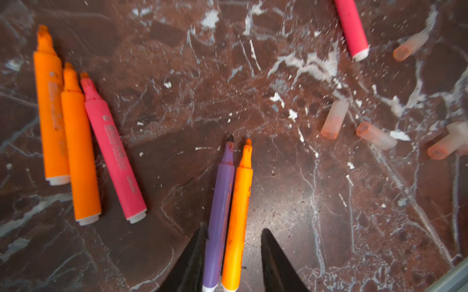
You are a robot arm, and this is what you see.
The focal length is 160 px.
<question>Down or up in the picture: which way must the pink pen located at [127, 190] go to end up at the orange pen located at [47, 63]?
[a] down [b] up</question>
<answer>b</answer>
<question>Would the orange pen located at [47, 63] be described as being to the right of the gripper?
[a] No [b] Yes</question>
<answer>a</answer>
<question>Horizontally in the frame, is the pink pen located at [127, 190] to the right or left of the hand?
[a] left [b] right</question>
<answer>a</answer>
